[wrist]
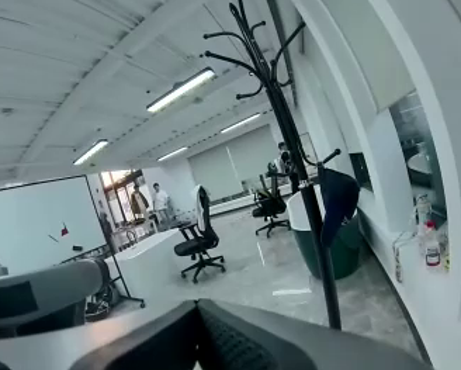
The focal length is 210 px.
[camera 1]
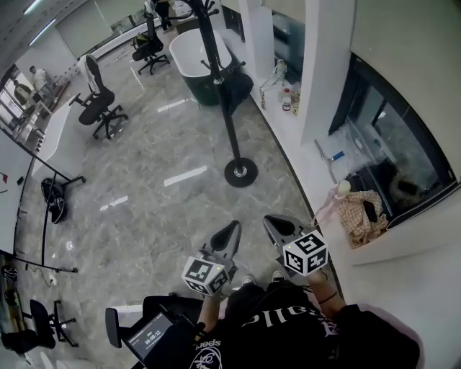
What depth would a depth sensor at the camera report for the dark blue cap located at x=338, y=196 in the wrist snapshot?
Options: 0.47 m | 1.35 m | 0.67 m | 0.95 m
0.67 m
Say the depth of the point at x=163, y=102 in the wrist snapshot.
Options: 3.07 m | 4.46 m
3.07 m
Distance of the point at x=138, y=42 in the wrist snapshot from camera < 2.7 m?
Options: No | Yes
Yes
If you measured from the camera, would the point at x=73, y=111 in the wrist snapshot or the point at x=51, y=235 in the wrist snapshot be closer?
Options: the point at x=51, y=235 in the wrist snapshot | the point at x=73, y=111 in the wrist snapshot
the point at x=51, y=235 in the wrist snapshot
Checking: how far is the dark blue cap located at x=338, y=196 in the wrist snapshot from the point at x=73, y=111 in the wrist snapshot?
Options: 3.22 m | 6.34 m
3.22 m
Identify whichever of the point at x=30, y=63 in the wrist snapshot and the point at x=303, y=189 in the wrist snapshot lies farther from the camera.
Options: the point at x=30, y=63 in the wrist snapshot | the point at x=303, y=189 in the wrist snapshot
the point at x=30, y=63 in the wrist snapshot
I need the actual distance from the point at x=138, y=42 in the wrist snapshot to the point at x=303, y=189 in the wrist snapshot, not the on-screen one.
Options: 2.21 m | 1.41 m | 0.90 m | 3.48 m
2.21 m
